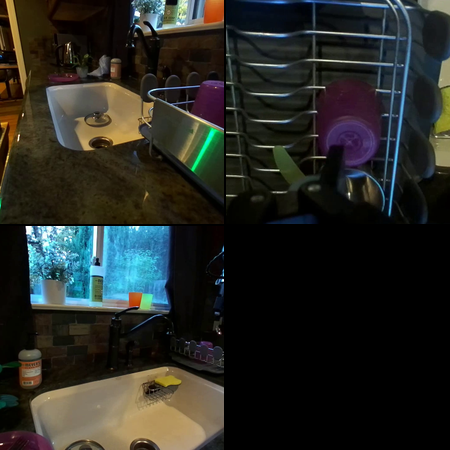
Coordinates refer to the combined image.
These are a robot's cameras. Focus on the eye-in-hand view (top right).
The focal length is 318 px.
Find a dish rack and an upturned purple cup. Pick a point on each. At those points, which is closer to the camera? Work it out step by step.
Dish rack: pixel (235, 107), depth: about 37.3 cm
Upturned purple cup: pixel (349, 131), depth: about 29.0 cm
Comparison: 29.0 < 37.3
Closer: upturned purple cup
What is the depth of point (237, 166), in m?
0.410
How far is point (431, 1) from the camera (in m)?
0.590
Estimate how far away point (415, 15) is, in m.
0.355
